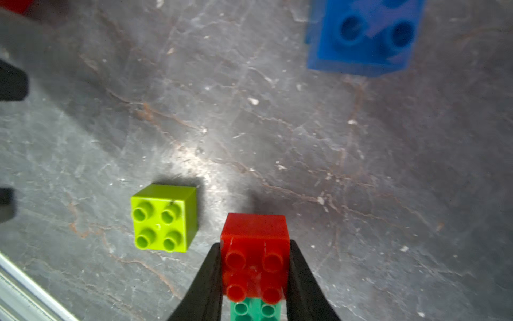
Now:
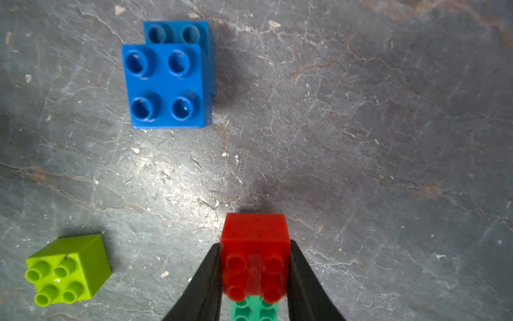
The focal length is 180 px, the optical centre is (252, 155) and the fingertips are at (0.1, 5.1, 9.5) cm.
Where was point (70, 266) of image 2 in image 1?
[175, 213]
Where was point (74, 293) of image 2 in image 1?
[175, 243]
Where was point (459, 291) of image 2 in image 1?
out of view
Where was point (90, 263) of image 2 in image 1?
[188, 214]
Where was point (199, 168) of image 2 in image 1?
[319, 133]
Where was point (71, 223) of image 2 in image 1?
[168, 170]
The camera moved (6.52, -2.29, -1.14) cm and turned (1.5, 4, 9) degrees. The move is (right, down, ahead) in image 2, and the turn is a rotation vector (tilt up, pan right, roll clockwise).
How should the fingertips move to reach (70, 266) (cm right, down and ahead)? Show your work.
Same point in image 1: (175, 213)
Lens distortion: small
Corrected for the turn = (175, 213) rotated by (-1.5, -4, -9) degrees = (170, 233)
Parallax in x = 170 - 70 = 100 px
Pixels from centre = 170 - 252 = -82 px
Depth = (focal length · move right - pixels from centre · move ahead) / parallax = (180 · 6.52 - (-82) · (-1.14)) / 100 = (1173.6 - 93.48) / 100 = 1080.12 / 100 = 10.8 cm
Right of the camera ≈ -11.0 cm
Down from the camera ≈ 6.2 cm
Offset = (right, down, depth) - fingertips = (-11.0, 6.2, 10.8) - (0.1, 5.1, 9.5) = (-11.1, 1.1, 1.3) cm
Between the fingers? no
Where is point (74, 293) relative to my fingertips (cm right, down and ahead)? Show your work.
Same point in image 1: (175, 243)
Lens distortion: small
Corrected for the turn = (175, 243) rotated by (-1.5, -4, -9) degrees = (174, 264)
Parallax in x = 174 - 74 = 100 px
Pixels from centre = 174 - 252 = -78 px
Depth = (focal length · move right - pixels from centre · move ahead) / parallax = (180 · 6.52 - (-78) · (-1.14)) / 100 = (1173.6 - 88.92) / 100 = 1084.68 / 100 = 10.8 cm
Right of the camera ≈ -10.7 cm
Down from the camera ≈ 7.7 cm
Offset = (right, down, depth) - fingertips = (-10.7, 7.7, 10.8) - (0.1, 5.1, 9.5) = (-10.8, 2.6, 1.3) cm
Between the fingers? no
